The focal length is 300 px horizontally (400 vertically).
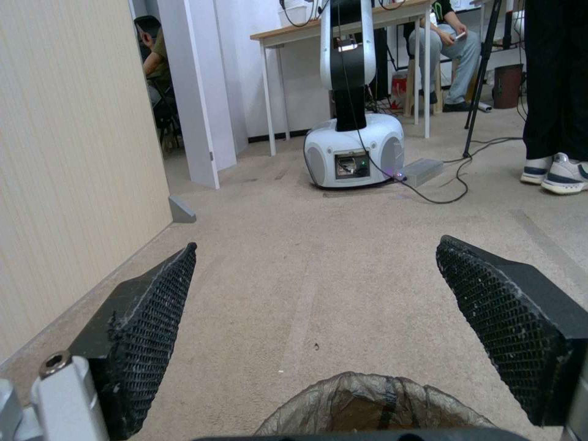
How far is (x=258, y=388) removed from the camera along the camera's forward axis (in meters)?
0.634

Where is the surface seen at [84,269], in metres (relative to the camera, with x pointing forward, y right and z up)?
(1.010, -0.711, -0.124)

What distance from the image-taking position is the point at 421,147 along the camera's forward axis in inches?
74.14

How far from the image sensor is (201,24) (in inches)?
77.13

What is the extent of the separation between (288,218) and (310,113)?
1514mm

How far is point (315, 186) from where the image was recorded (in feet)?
5.215

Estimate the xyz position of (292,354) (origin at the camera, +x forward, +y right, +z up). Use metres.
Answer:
(0.692, -0.001, -0.232)

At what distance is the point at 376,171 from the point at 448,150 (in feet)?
1.983

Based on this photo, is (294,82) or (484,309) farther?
(294,82)

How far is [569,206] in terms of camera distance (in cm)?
103.8

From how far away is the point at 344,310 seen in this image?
2.579 ft

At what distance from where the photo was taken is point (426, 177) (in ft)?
4.700

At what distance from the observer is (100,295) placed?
101.9 cm

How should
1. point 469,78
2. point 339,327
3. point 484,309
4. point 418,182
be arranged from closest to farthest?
point 484,309
point 339,327
point 418,182
point 469,78

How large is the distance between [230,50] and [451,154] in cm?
183.9

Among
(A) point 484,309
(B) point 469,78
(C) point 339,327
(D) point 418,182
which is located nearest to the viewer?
(A) point 484,309

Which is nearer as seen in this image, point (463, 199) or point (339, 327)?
point (339, 327)

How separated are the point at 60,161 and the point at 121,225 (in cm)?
27.1

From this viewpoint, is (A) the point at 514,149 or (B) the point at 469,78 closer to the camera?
(A) the point at 514,149

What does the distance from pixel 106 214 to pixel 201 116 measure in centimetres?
79.7

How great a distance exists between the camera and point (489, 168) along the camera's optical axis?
4.676ft

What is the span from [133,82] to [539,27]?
1.588 m

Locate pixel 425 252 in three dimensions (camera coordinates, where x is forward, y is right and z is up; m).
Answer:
(0.944, 0.421, -0.074)
